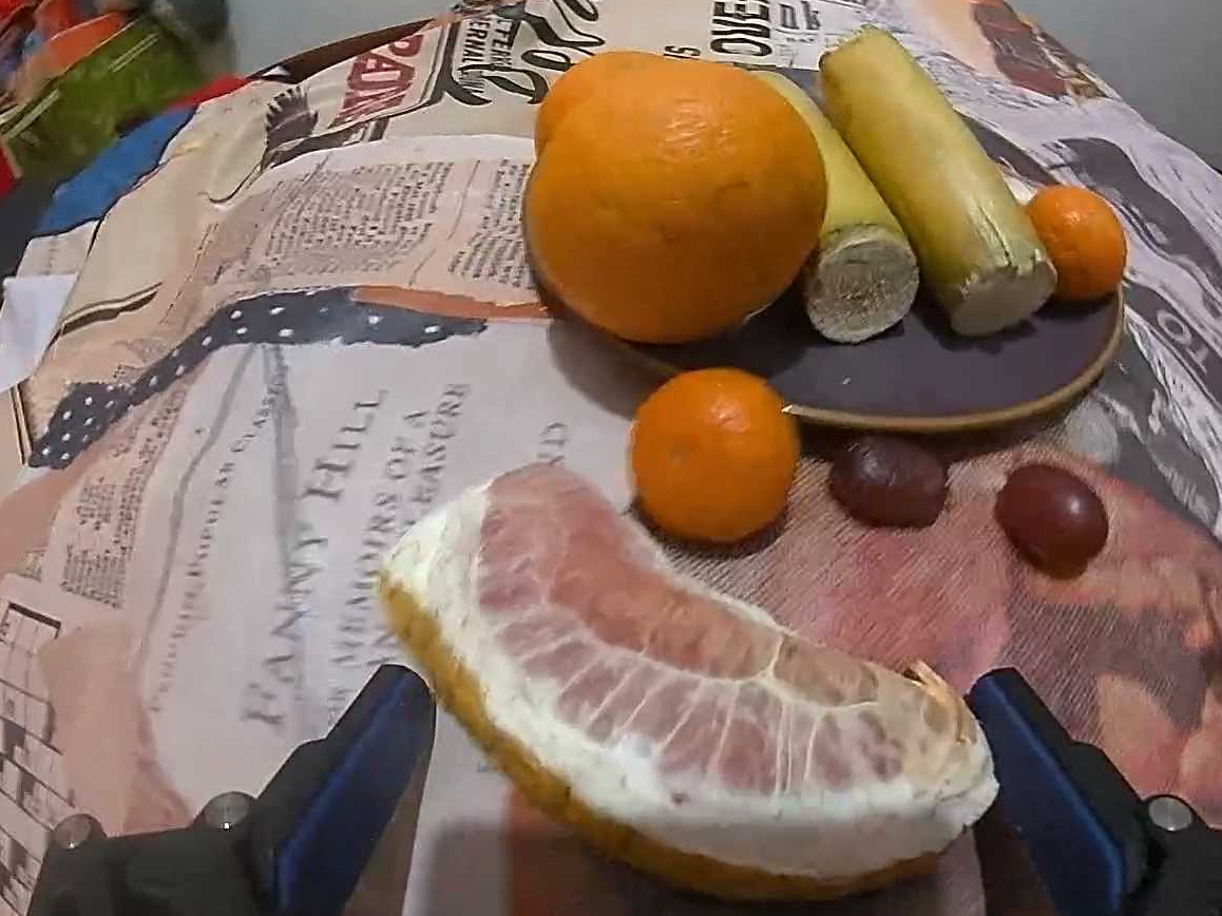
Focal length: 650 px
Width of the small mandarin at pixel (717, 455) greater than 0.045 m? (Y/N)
N.
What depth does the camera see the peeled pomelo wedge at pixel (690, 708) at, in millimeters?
93 mm from the camera.
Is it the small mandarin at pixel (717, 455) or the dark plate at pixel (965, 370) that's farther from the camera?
Looks like the dark plate.
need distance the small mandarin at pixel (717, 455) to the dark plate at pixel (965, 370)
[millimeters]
roughly 87 mm
